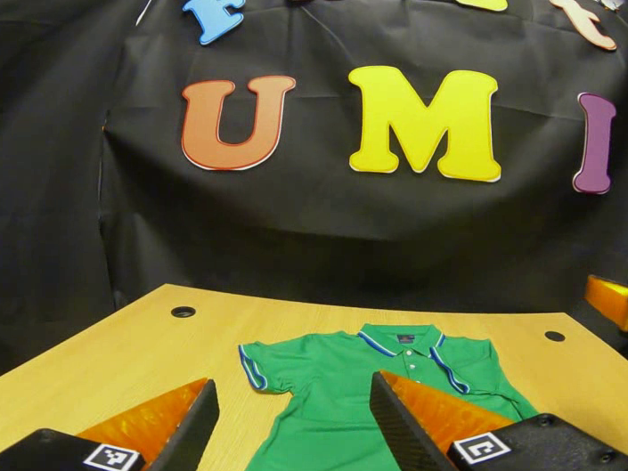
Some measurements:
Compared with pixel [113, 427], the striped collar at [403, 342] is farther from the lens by 0.39 metres.
